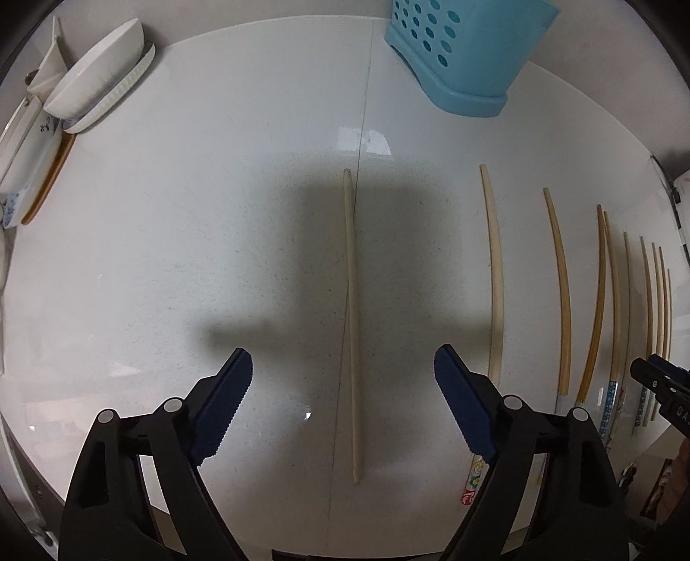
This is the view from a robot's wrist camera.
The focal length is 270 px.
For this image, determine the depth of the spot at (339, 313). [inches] 5.7 in.
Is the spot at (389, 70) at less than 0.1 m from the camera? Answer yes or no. No.
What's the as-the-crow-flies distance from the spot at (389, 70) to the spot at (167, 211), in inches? 8.8 in.
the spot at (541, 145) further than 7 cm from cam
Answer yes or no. Yes.
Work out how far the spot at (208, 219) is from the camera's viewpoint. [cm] 15.5 cm.
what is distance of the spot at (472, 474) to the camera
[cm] 12.3 cm.
